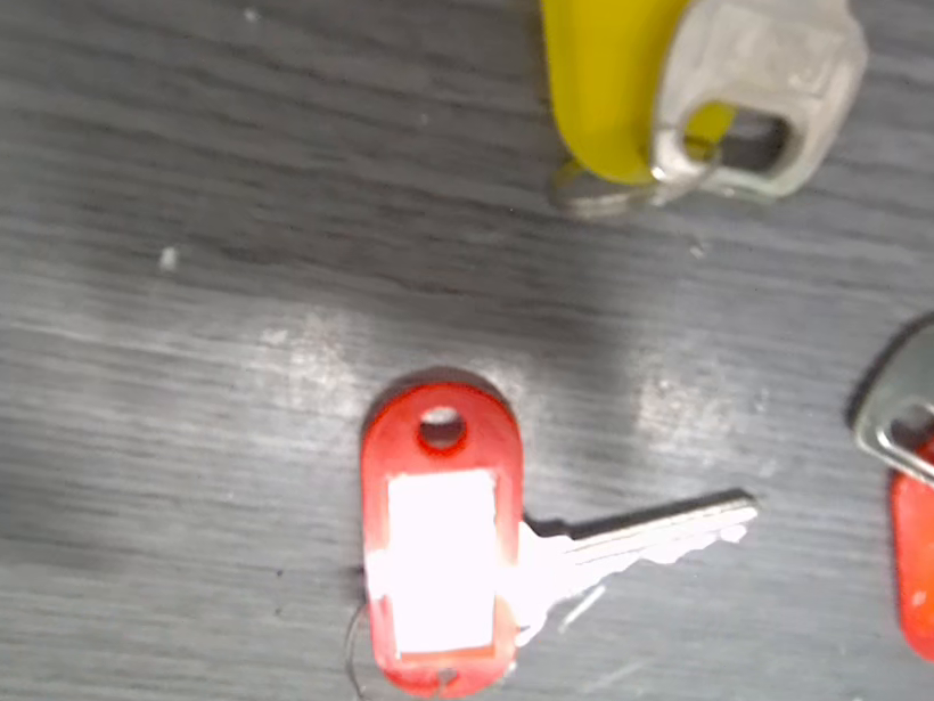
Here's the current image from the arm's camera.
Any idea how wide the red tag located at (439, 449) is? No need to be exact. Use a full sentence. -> A gripper closing on the red tag located at (439, 449) needs an opening of about 2cm.
